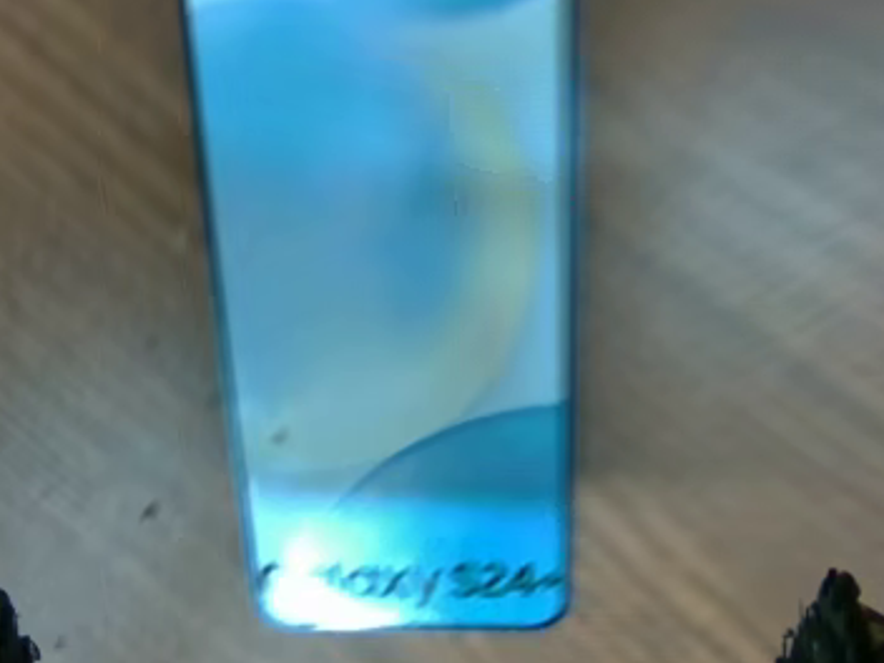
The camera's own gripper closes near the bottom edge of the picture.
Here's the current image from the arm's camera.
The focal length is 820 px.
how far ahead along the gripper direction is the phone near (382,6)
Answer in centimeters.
About 9.3 cm.
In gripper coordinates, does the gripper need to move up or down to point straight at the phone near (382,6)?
Up.
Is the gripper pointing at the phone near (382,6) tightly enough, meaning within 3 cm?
no
